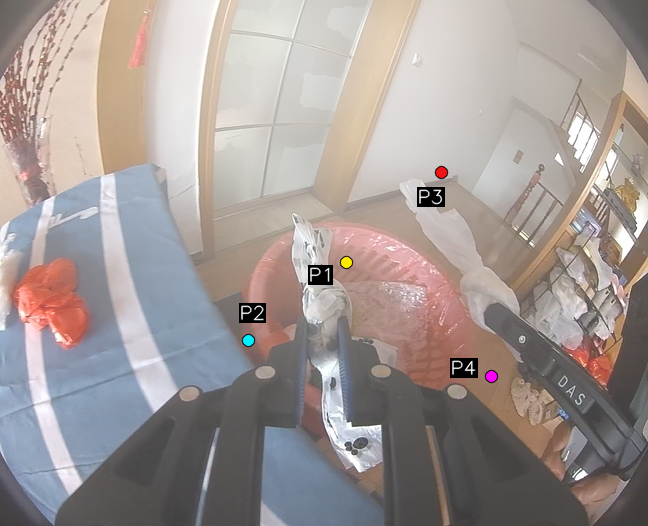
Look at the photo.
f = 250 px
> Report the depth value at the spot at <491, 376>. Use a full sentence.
The spot at <491, 376> is at a depth of 112.2 cm.
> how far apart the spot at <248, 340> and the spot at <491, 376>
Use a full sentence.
Taking depth into account, the spot at <248, 340> and the spot at <491, 376> are 153.0 cm apart.
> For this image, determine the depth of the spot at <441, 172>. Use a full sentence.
Seen from the camera, the spot at <441, 172> lies at a depth of 268.6 cm.
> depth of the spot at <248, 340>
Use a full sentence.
The estimated depth of the spot at <248, 340> from the camera is 22.1 cm.
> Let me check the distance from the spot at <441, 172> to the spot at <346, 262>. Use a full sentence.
The Euclidean distance from the spot at <441, 172> to the spot at <346, 262> measures 294.4 cm.
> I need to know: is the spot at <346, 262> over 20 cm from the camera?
yes
